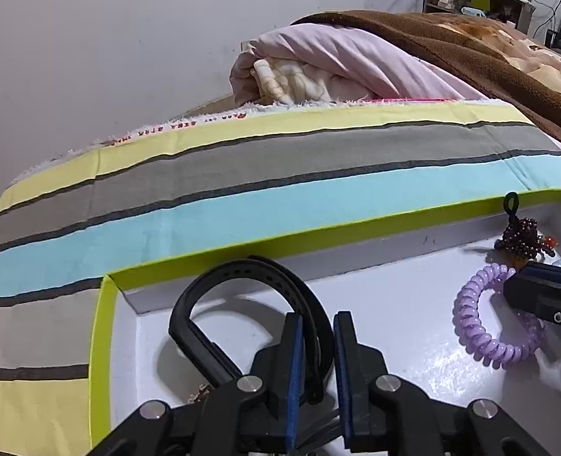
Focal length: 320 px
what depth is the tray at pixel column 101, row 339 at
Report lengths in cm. 10.7 cm
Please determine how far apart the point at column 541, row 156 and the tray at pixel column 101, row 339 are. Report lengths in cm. 35.4 cm
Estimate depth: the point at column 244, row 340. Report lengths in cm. 13.4 cm
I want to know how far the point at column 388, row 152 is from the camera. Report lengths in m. 0.220 m
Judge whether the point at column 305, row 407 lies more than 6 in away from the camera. No
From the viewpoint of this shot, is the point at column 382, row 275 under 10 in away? Yes
